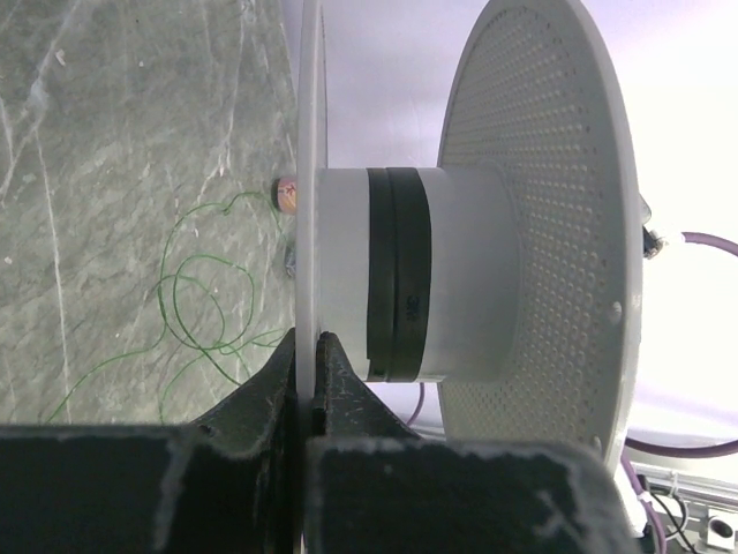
farther of the spot at x=254, y=260 and the spot at x=133, y=264 ... the spot at x=254, y=260
farther of the spot at x=67, y=412 and the spot at x=269, y=254 ... the spot at x=269, y=254
true distance the spot at x=269, y=254 to the spot at x=264, y=210 ... 5.5 cm
estimated 3D distance, the spot at x=631, y=59 to the spot at x=672, y=47 ... 4.0 cm
lens-to-spot at x=672, y=47 distance ... 56.4 cm
camera-to-spot at x=631, y=59 distance ... 58.0 cm
